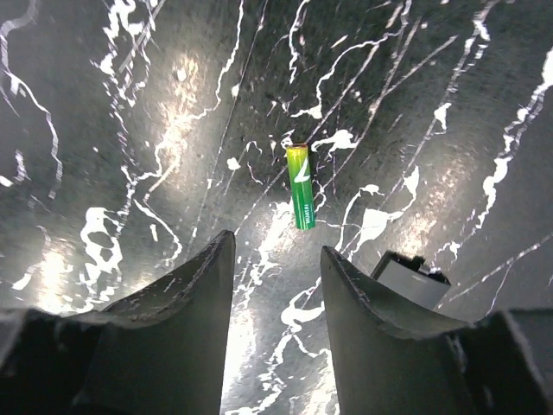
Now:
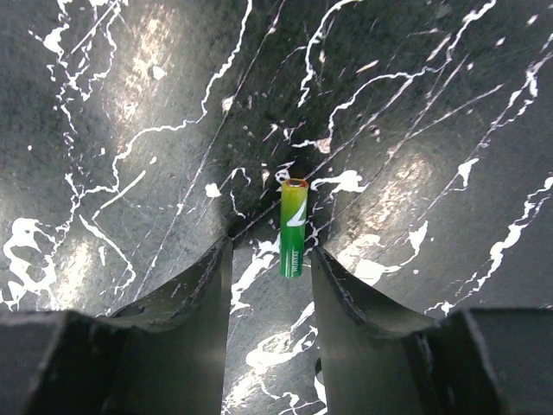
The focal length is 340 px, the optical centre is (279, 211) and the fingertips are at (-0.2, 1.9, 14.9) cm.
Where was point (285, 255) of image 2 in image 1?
[298, 210]
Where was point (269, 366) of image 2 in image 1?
[303, 323]
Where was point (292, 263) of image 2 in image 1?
[305, 215]
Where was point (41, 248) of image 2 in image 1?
[108, 232]
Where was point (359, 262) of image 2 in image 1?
[364, 212]
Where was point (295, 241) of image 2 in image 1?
[304, 196]
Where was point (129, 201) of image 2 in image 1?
[170, 183]
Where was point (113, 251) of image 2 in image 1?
[162, 227]
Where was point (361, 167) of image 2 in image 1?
[350, 125]
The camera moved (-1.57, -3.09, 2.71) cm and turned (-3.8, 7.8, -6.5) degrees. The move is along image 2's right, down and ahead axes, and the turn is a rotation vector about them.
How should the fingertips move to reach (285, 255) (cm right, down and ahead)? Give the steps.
Same point in image 1: (298, 210)
Lens distortion: small
With the camera's turn undone = (298, 210) rotated by (3.8, -7.8, 6.5) degrees = (253, 187)
Parallax in y = 187 - 255 = -68 px
Pixels from centre = 187 - 211 = -24 px
Depth = (focal length * move down - pixels from centre * move ahead) / parallax = (340 * (-3.09) - (-24) * 2.71) / (-68) = (-1050.6 - (-65.04)) / (-68) = -985.56 / (-68) = 14.5 cm
Right of the camera = (x - centre x) * depth / focal length = (285 - 279) * 14.5 / 340 = 0.3 cm
Down from the camera = (y - centre y) * depth / focal length = (255 - 211) * 14.5 / 340 = 1.9 cm
Offset = (right, down, depth) - fingertips = (0.3, 1.9, 14.5) - (-0.2, 1.9, 14.9) = (0.5, 0.0, -0.4) cm
Between the fingers? yes
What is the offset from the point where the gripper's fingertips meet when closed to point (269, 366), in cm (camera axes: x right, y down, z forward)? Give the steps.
Same point in image 1: (303, 323)
Lens distortion: small
With the camera's turn undone = (303, 323) rotated by (3.8, -7.8, 6.5) degrees = (245, 298)
Parallax in y = 298 - 366 = -68 px
Pixels from centre = 298 - 211 = 87 px
Depth = (focal length * move down - pixels from centre * move ahead) / parallax = (340 * (-3.09) - 87 * 2.71) / (-68) = (-1050.6 - 235.77) / (-68) = -1286.37 / (-68) = 18.9 cm
Right of the camera = (x - centre x) * depth / focal length = (269 - 279) * 18.9 / 340 = -0.6 cm
Down from the camera = (y - centre y) * depth / focal length = (366 - 211) * 18.9 / 340 = 8.6 cm
Offset = (right, down, depth) - fingertips = (-0.6, 8.6, 18.9) - (-0.2, 1.9, 14.9) = (-0.4, 6.7, 4.0) cm
Between the fingers? no
